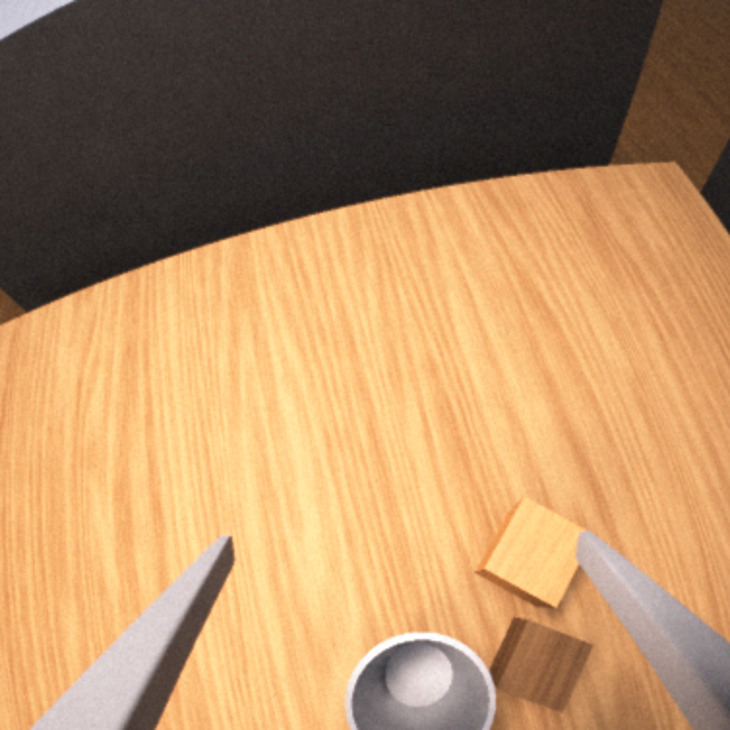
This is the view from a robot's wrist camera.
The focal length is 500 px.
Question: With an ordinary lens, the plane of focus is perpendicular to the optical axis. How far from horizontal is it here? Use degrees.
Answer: 27

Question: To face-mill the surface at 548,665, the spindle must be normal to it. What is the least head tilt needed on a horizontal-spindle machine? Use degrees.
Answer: 90

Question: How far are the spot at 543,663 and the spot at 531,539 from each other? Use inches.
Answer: 2.9

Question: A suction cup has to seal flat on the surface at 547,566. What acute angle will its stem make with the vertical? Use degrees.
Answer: 0

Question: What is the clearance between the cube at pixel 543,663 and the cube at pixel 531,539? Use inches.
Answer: 0.5

